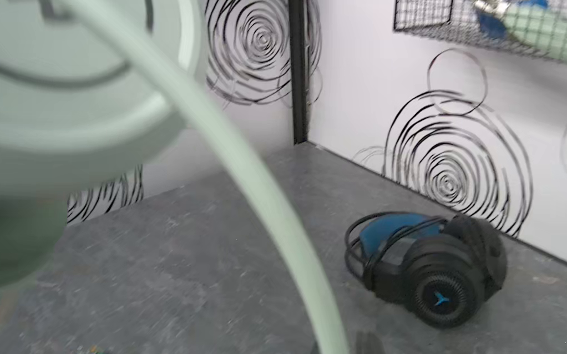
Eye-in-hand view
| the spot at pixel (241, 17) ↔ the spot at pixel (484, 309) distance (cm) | 70.7 |
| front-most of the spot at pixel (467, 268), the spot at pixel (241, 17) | spot at pixel (467, 268) |
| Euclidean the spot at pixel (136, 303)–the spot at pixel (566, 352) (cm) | 53.0 |
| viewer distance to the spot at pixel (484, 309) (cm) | 46.4 |
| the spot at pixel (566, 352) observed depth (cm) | 40.0 |
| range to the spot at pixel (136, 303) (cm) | 53.8 |
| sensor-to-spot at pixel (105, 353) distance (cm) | 47.6 |
